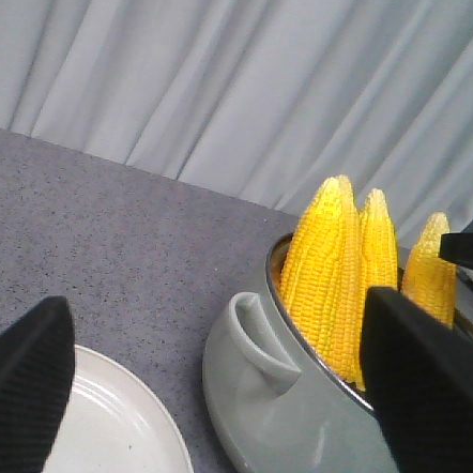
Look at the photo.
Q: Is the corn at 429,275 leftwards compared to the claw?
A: No
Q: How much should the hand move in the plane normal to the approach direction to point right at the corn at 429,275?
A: Right: 0.190 meters, down: 0.165 meters
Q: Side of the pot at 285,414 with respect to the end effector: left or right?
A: Right
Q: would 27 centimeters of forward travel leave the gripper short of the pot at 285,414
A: No
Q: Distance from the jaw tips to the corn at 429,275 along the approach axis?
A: 0.301 meters
